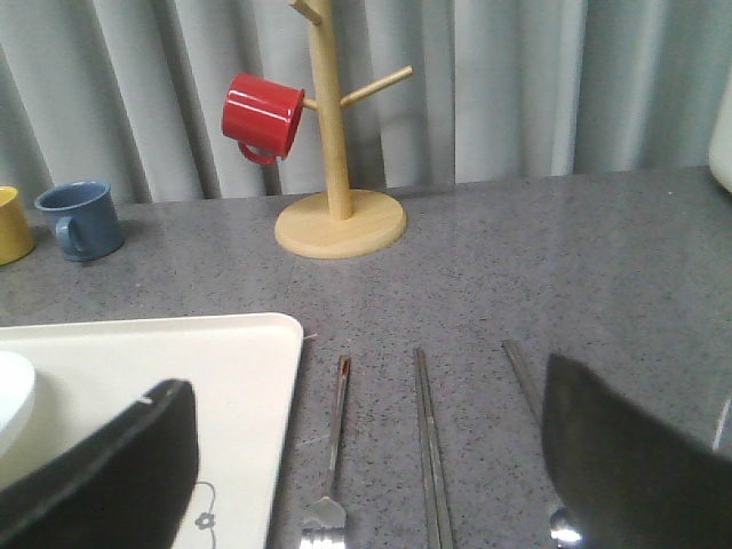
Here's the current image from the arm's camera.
Query: Would you say point (212, 331) sits under 50 inches away from the camera? Yes or no?
Result: yes
Query: Give the depth of point (383, 37) relative to the camera. Measure in inches.
Result: approx. 24.5 inches
Query: the depth at point (365, 48)? Measure in inches.
Result: approx. 25.4 inches
Query: Of point (446, 494) and point (193, 174), which is a longer way from the camera?
Result: point (193, 174)
Query: For this photo, is point (606, 488) or point (341, 488) closer to the camera?
Result: point (606, 488)
